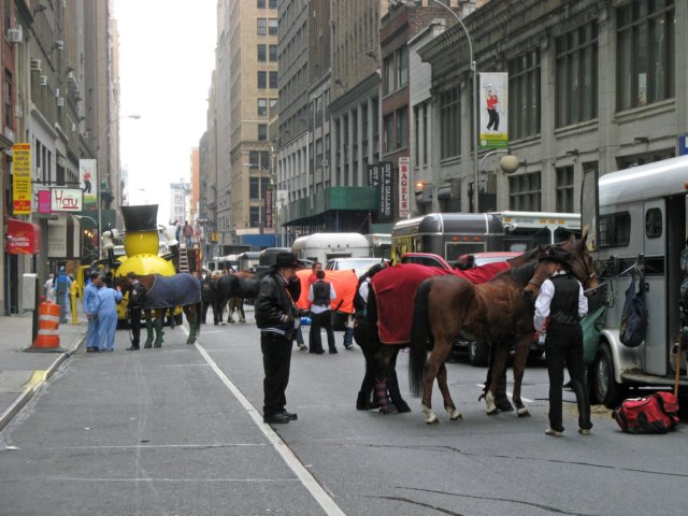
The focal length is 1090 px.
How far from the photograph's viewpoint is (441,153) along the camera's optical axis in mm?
53938

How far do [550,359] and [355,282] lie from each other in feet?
57.9

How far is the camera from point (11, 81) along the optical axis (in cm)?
4212

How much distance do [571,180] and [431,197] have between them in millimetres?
16667

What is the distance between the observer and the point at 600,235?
14312 mm

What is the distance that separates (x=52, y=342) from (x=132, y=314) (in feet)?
8.29

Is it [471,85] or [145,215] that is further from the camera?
[471,85]

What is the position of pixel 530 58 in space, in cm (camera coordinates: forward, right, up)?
(4256, 730, 781)

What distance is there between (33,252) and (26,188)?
110 inches

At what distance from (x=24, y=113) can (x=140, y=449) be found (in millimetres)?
37792

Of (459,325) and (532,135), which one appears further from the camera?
(532,135)

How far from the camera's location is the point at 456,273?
13.2m

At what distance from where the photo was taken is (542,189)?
1609 inches

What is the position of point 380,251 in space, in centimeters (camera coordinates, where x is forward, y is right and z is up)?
(4566, 151, 29)

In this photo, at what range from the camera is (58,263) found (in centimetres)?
5247

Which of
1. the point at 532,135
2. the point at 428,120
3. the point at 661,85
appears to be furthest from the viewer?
the point at 428,120

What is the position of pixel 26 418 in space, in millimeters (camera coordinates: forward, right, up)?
(13703, -4004, -2026)

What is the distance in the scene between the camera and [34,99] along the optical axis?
50312mm

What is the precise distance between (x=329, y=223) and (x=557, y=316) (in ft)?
213

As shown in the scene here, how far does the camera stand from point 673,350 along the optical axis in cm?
1243

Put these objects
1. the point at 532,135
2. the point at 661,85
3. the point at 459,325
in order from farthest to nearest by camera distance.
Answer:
the point at 532,135, the point at 661,85, the point at 459,325

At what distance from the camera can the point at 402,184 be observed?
196 feet

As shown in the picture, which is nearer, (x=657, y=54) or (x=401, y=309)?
(x=401, y=309)
